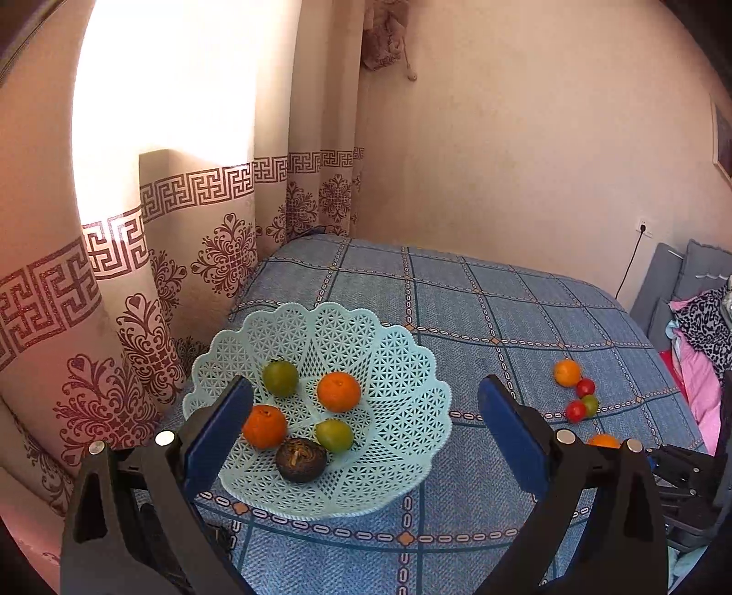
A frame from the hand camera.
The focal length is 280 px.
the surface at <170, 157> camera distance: 27.2 centimetres
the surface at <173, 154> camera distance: 27.3 centimetres
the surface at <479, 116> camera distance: 90.0 centimetres
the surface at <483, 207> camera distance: 108.8 centimetres
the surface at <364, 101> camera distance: 92.8 centimetres
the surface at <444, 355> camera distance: 33.1 centimetres
